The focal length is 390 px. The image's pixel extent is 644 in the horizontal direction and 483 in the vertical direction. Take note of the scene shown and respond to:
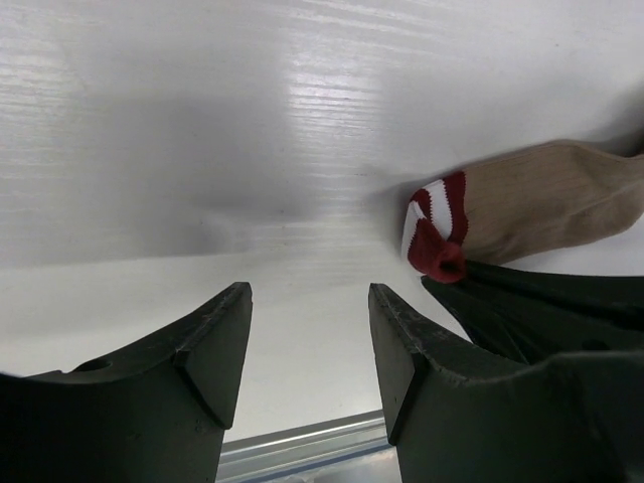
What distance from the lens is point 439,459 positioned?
2.67 inches

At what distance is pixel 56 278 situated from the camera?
14.2cm

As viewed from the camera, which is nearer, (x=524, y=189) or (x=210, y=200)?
(x=210, y=200)

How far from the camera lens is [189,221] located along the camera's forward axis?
0.476ft

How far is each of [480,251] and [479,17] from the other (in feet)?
0.352

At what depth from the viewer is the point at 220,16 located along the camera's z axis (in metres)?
0.106

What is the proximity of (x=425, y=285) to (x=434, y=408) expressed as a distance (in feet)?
0.493

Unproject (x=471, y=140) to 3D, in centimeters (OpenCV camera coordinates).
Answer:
(6.1, -4.4, 16.2)

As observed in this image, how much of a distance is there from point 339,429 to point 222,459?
22.8 cm

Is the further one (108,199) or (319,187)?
(319,187)

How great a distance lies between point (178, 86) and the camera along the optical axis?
11.4 centimetres

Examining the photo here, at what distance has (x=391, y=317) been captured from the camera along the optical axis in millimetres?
104

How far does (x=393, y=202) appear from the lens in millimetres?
171

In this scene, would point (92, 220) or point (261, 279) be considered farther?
point (261, 279)

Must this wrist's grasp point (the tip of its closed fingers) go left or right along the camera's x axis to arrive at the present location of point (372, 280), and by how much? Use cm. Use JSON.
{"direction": "right", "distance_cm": 3.0}

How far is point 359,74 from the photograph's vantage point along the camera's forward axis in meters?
0.129

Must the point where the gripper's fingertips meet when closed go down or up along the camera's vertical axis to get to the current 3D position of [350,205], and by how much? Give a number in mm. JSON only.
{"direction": "up", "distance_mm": 33}

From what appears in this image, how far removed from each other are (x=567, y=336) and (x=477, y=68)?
0.354 feet

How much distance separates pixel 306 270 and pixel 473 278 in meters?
0.079

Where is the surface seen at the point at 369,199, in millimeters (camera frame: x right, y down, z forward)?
(19, -20, 166)

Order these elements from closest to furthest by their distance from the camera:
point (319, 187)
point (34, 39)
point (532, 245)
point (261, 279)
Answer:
point (34, 39) → point (319, 187) → point (261, 279) → point (532, 245)

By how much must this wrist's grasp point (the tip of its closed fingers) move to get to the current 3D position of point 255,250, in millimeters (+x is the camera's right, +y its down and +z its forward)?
(-23, -15, 14)

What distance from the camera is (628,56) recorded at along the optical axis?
0.523 feet

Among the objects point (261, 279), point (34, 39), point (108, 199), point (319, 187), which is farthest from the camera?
point (261, 279)

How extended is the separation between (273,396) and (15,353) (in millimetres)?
139

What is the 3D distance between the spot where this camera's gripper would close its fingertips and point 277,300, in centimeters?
4.4

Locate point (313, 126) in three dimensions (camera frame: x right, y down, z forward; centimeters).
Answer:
(-0.4, -4.2, 13.6)
